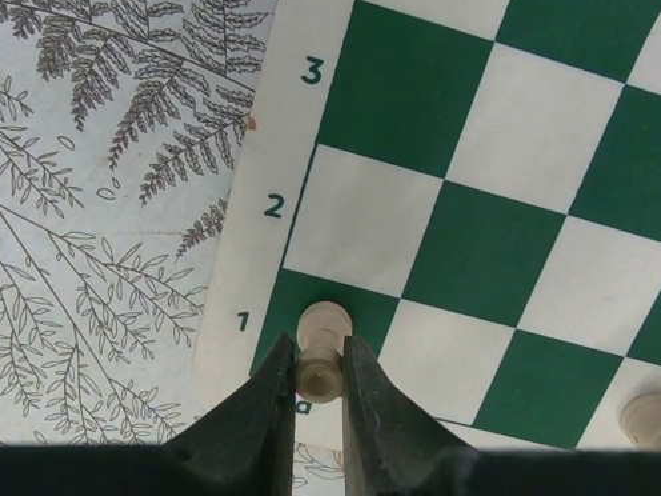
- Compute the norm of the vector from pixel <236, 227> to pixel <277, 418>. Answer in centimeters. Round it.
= 8
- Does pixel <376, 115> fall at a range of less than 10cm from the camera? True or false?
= false
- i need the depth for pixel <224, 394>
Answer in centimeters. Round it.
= 18
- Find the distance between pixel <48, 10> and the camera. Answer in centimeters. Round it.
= 15
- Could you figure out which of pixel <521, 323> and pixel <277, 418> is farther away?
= pixel <521, 323>
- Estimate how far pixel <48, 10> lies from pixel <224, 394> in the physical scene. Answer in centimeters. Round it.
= 12
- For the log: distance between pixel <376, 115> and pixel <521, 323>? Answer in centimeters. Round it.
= 8
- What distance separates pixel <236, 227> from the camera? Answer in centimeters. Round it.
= 16
